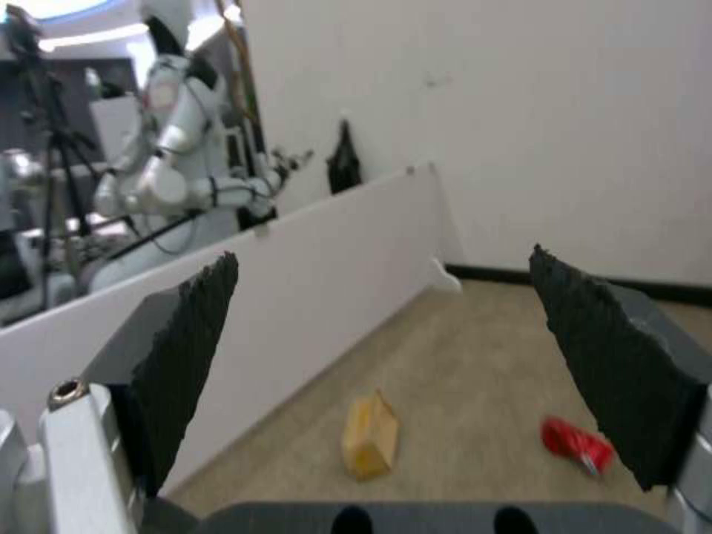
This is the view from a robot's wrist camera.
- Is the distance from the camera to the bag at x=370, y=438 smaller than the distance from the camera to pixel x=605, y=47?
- yes
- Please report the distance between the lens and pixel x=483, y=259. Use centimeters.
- About 150.4 cm from the camera.
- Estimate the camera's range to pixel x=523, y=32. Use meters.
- Looks like 1.213 m.
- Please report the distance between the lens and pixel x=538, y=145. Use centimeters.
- Around 126.5 cm.
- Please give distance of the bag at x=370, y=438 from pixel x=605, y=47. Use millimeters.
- Best guess: 1091 mm.
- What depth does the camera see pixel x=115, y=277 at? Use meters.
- 1.081 m, roughly.
